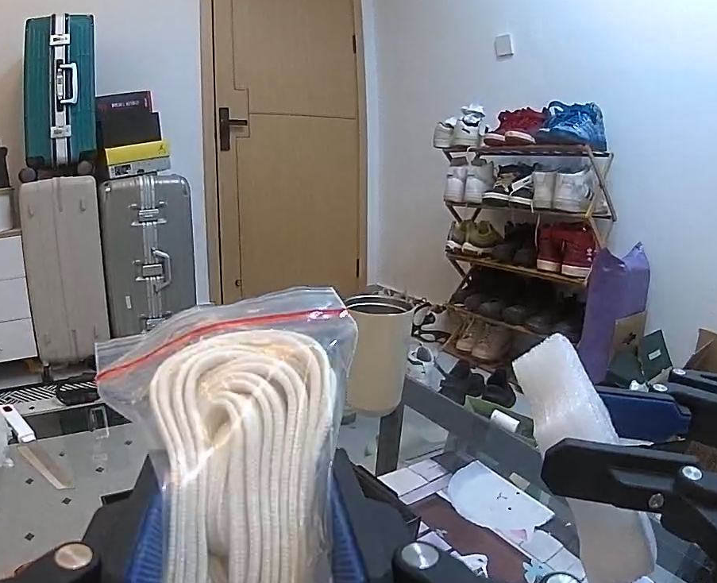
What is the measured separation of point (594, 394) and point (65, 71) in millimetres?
1829

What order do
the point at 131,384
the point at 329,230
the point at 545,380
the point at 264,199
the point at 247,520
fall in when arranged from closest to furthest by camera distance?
the point at 247,520, the point at 131,384, the point at 545,380, the point at 264,199, the point at 329,230

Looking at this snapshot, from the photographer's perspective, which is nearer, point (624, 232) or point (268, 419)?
point (268, 419)

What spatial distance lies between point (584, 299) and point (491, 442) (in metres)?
1.33

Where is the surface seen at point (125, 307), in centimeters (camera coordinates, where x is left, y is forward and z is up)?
(84.7, 163.8, -5.1)

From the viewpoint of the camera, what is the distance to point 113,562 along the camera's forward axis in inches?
2.53

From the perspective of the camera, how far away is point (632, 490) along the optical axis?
11.9 centimetres

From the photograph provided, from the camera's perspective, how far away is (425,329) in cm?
213.8

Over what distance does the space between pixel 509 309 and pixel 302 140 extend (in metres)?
1.35

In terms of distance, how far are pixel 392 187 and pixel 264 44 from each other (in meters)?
1.00

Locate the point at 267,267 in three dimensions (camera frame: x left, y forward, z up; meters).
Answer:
(0.461, 2.472, 0.126)

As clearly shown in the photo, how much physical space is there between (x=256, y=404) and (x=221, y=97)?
232.1 cm

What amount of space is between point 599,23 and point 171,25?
5.945 feet

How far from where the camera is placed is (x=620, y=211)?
153.5 cm

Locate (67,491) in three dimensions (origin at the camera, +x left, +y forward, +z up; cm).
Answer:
(26.0, 36.1, -18.3)

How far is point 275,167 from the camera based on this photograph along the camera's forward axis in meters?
2.37

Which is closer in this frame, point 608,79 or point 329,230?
point 608,79

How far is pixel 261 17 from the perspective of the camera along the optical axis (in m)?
2.15

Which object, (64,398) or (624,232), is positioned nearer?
(64,398)

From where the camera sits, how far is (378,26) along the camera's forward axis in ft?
8.04

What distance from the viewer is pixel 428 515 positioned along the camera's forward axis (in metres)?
0.39

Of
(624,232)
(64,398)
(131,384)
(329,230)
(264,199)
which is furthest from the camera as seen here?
(329,230)

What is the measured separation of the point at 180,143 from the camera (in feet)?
6.80
